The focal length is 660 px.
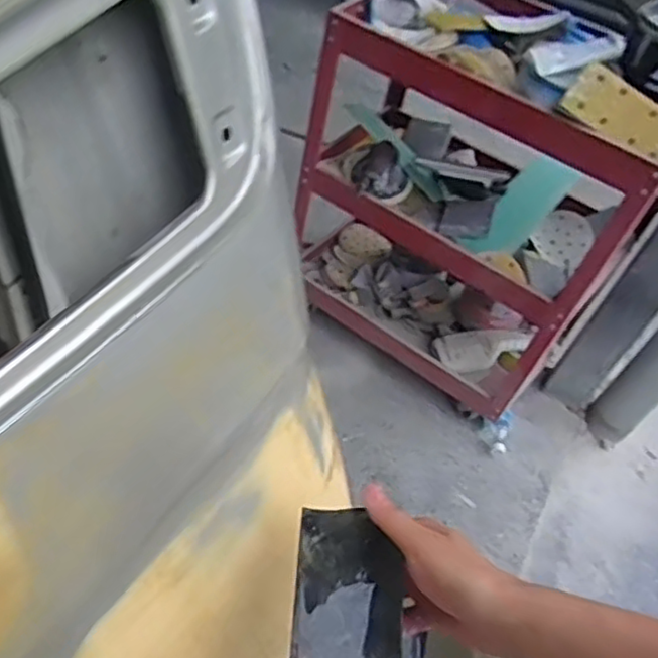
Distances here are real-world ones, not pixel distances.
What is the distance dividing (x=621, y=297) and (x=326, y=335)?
64.5 cm

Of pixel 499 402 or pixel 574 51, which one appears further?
pixel 499 402

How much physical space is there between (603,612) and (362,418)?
1.27 m

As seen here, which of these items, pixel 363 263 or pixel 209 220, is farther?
pixel 363 263

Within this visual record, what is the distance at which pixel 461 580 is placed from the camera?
40.9 centimetres

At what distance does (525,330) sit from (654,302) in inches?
10.08

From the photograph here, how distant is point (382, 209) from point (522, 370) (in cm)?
45.3

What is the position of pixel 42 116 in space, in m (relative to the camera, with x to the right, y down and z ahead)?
(-0.154, -0.112, 0.356)

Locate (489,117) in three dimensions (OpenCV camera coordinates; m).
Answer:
(0.260, -0.347, 1.279)

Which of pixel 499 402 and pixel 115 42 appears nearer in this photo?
pixel 115 42

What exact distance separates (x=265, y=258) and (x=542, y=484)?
1366mm

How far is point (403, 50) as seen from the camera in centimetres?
128.9

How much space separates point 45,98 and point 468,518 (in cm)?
139.1

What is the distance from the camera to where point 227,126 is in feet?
1.40

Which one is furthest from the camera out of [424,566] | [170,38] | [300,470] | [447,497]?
[447,497]

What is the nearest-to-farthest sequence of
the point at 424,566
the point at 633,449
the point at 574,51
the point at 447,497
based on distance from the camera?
1. the point at 424,566
2. the point at 574,51
3. the point at 447,497
4. the point at 633,449

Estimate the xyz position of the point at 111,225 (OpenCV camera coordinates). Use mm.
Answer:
(-136, -64, 410)

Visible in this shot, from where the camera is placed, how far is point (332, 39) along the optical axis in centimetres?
137.2

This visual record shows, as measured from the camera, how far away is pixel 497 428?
1.67m

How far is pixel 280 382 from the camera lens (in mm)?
501

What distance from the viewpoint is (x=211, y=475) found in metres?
0.45

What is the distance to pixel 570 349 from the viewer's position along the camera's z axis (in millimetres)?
1736

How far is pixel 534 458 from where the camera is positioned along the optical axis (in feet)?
5.50
